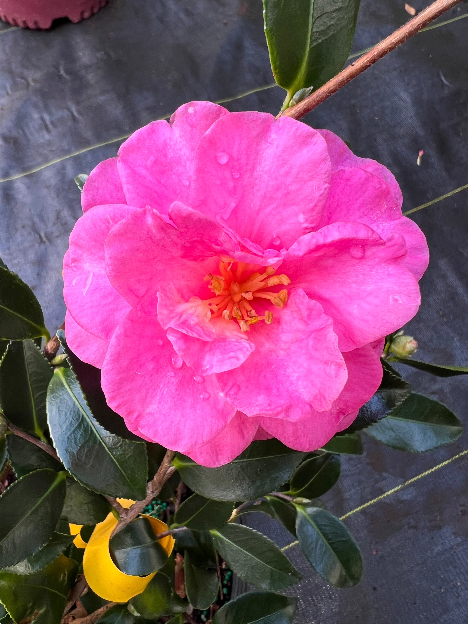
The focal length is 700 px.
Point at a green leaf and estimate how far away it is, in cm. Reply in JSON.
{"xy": [93, 443], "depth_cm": 20.5}
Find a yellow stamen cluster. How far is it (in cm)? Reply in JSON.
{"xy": [244, 294], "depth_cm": 16.8}
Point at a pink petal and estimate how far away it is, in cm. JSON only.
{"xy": [160, 388], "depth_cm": 15.6}
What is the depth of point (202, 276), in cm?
16.6
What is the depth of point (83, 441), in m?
0.204
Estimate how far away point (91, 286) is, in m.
0.159
